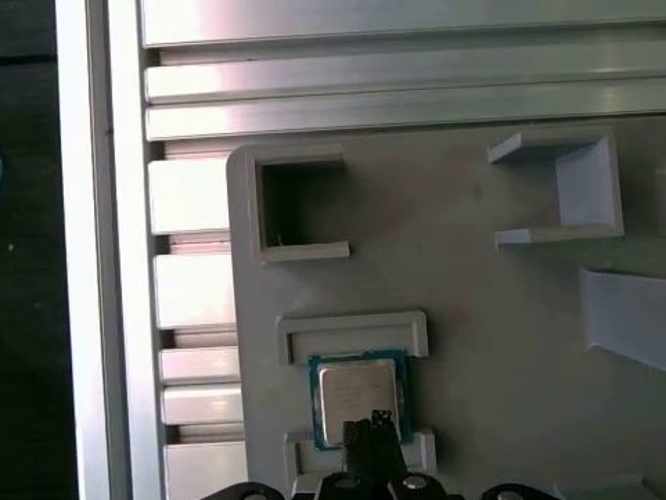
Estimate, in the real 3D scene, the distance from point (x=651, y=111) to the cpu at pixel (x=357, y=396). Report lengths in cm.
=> It comes to 17.1 cm.
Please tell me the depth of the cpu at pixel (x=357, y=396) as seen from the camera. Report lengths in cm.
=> Approximately 21.1 cm.
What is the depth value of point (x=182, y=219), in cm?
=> I'd say 23.1 cm.
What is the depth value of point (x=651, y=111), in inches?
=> I'd estimate 9.0 in.
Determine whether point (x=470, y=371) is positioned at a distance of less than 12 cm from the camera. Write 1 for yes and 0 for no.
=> 0
